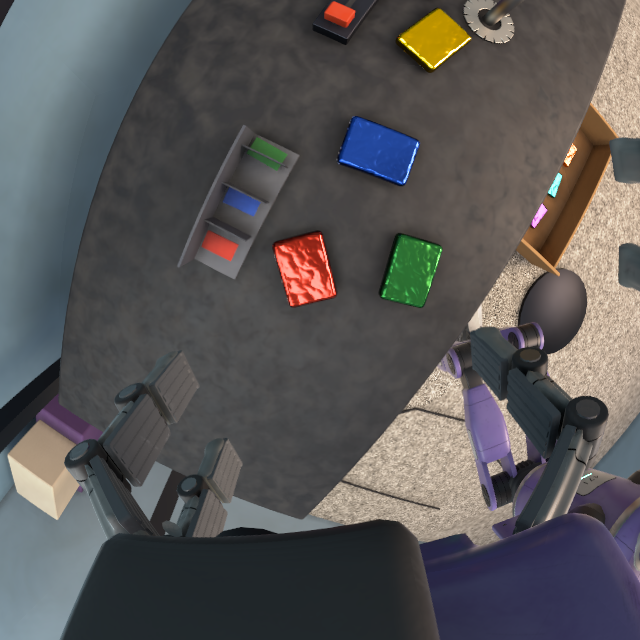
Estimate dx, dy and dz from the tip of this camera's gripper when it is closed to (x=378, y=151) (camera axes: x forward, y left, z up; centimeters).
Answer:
(28.3, -7.6, 27.4)

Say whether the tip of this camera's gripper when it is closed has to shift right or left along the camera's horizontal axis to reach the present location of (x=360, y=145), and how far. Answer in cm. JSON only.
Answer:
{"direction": "right", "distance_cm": 5.0}

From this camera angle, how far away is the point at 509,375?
106 mm

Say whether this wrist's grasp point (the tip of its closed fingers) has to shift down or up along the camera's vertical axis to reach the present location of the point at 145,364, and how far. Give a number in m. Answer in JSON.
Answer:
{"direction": "down", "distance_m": 0.058}

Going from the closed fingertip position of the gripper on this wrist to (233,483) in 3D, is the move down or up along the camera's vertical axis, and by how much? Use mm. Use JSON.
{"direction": "down", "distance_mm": 53}

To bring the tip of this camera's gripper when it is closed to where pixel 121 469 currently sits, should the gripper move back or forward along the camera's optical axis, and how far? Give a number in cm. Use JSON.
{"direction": "back", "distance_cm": 6.3}

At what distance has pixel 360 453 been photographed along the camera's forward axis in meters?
0.676

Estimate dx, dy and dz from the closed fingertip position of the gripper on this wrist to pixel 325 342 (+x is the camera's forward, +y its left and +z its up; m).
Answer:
(0.425, -0.001, -0.009)

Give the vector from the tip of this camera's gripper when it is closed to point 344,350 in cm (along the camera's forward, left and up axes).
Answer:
(43.1, -3.4, -2.3)

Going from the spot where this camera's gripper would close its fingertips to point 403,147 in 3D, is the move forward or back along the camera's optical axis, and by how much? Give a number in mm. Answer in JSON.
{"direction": "forward", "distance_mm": 280}

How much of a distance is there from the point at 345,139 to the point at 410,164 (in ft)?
0.335

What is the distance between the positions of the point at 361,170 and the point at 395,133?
0.254ft

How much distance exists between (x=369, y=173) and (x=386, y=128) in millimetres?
74

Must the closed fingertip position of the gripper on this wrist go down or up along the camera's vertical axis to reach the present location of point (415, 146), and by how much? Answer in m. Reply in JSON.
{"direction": "up", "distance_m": 0.286}

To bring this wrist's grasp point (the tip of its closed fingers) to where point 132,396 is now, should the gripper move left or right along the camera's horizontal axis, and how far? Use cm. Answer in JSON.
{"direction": "left", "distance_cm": 7.9}

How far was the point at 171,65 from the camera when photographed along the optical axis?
393 millimetres

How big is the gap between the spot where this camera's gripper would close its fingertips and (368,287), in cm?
40.3

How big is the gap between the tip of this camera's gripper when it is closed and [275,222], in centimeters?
40.0

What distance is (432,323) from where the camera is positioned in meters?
0.563

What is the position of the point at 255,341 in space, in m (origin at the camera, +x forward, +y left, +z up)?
(0.575, 0.113, -0.038)
